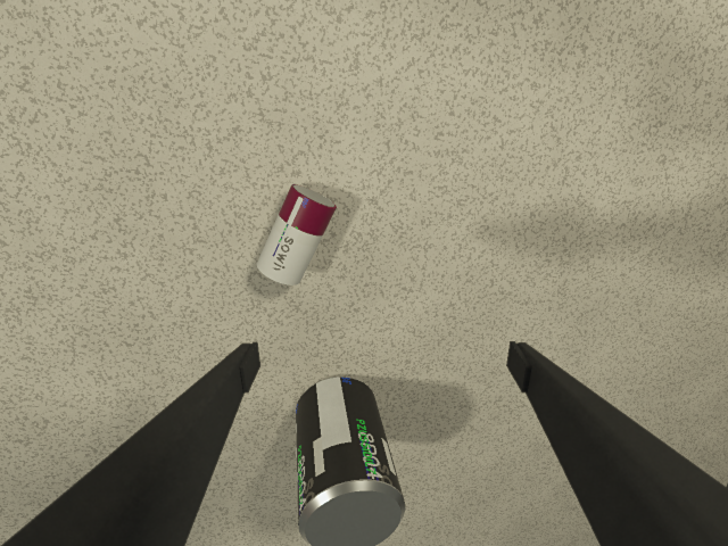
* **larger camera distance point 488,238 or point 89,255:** point 488,238
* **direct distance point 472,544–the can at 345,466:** 36.4 cm
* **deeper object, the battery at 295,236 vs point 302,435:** point 302,435
